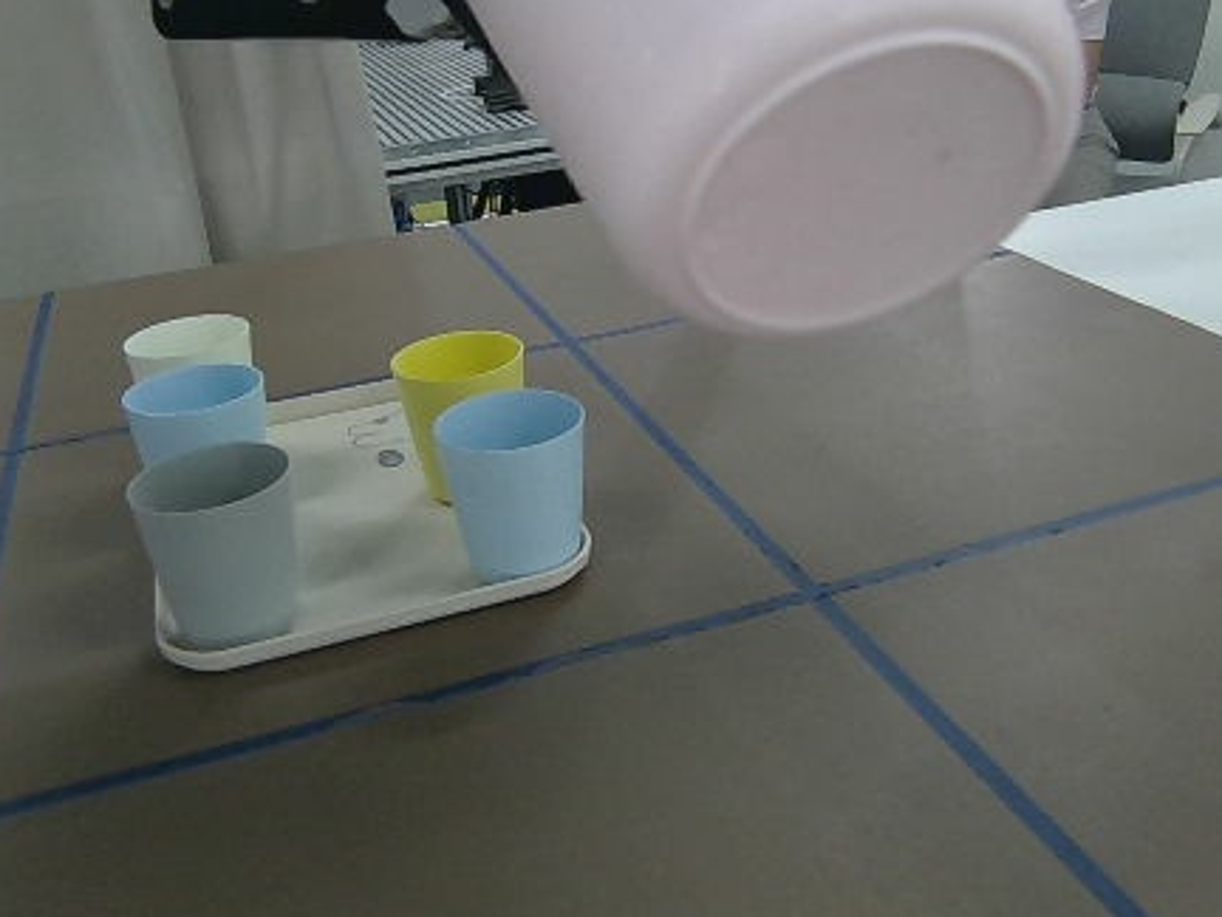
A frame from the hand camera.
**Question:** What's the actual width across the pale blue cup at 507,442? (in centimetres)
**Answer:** That'd be about 6.6 cm.

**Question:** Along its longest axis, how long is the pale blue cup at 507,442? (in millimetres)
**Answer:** I'd say 96 mm.

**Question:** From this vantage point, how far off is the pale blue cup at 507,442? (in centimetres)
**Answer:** I'd estimate 69.1 cm.

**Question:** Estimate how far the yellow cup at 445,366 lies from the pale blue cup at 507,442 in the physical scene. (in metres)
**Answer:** Roughly 0.106 m in a straight line.

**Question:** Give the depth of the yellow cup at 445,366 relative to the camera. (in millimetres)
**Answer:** Approximately 780 mm.

